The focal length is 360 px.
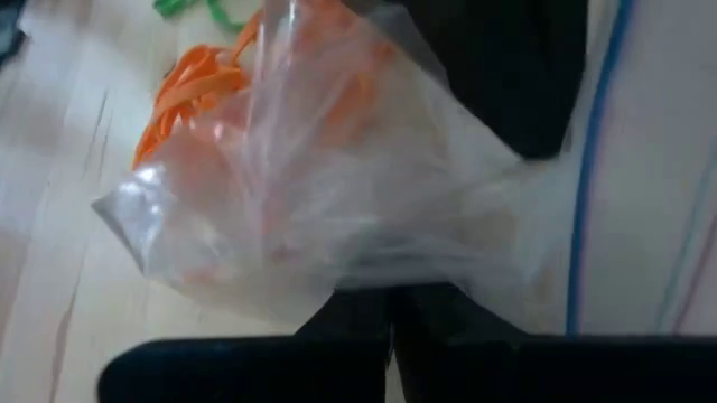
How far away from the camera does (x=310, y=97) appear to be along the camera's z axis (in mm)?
138

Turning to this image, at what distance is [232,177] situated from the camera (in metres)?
0.142

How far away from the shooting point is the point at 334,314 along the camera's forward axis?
6.5cm

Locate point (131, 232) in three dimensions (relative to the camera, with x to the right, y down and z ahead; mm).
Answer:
(-98, 15, 156)

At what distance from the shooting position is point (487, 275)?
97 mm

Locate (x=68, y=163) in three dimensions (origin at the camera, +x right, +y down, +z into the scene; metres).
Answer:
(-0.159, -0.019, 0.199)

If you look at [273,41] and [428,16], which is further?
[273,41]

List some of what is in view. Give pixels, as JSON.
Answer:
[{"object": "clear plastic bag", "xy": [335, 191]}]

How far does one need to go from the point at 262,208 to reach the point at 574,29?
10.4cm

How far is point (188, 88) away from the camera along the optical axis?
0.160 meters

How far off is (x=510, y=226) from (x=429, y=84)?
57 millimetres

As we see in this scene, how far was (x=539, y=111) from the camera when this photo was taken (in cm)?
6.9

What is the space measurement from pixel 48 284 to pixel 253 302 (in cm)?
11.7

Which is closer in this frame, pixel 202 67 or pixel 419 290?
pixel 419 290

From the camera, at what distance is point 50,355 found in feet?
0.494

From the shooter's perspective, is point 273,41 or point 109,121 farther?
point 109,121

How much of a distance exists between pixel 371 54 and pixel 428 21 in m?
0.069

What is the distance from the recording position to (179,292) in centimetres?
13.6
